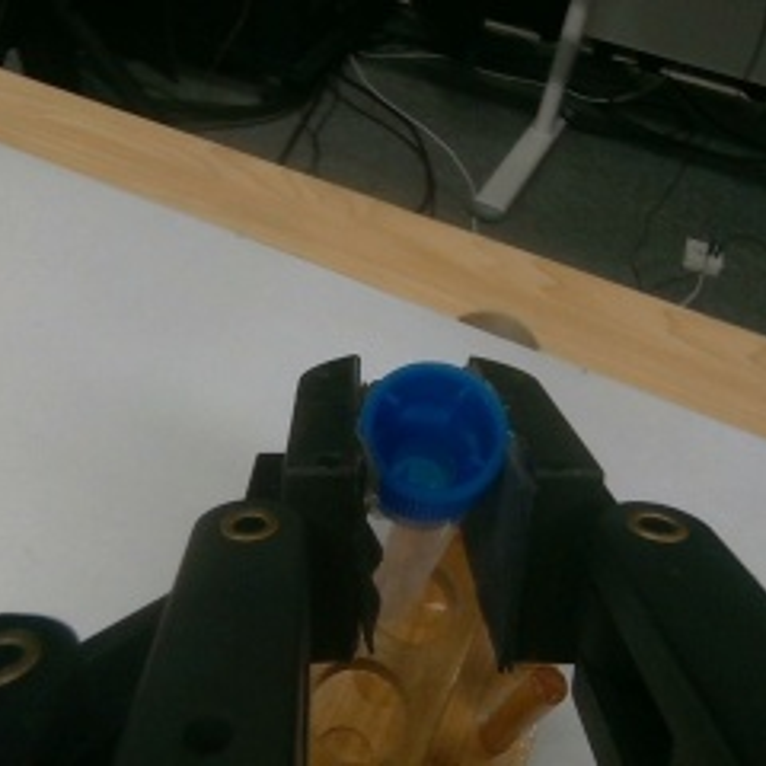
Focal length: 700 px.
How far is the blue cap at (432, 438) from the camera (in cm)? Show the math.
Real span ~ 2.0 cm
Endpoints: (432, 365), (432, 521)
Span in the image = 521 - 365 = 156 px
Distance from the camera = focal length * real span / span in the image = 700 * 2.0 / 156 = 9.0 cm
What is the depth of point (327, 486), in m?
0.077
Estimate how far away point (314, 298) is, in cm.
36.5
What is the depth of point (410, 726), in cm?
15.6
